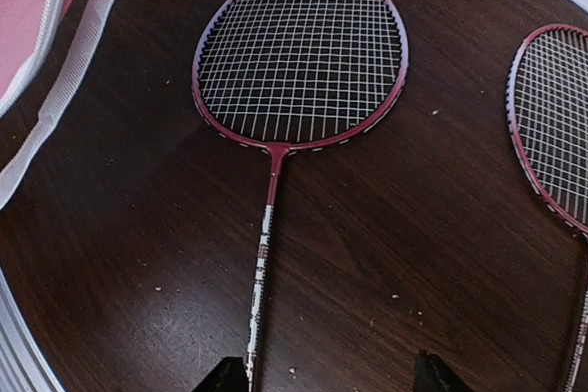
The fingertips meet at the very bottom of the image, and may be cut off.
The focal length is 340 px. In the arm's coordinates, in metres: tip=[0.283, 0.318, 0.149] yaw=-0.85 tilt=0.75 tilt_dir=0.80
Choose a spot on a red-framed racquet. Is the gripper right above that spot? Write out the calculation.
Red-framed racquet: pixel (301, 60)
Going straight down, the gripper lands at: (344, 336)
Error right in the image ≈ -0.031 m
Error up in the image ≈ 0.227 m
Image right, in the arm's axes = (cos(yaw), sin(yaw)) = (cos(-0.85), sin(-0.85)) = (0.660, -0.751)
Image up, in the arm's axes = (-sin(yaw), cos(yaw)) = (0.751, 0.660)
Move = error right * image right + error up * image up = -0.031 * (0.660, -0.751) + 0.227 * (0.751, 0.660) = (0.150, 0.173) m
Goal = tip + move = (0.283, 0.318) + (0.150, 0.173) = (0.433, 0.491) m
Length of the move = sqrt(0.150^2 + 0.173^2) = 0.229 m
Lined up (within 0.02 m)? 0.229 >= 0.02, so no
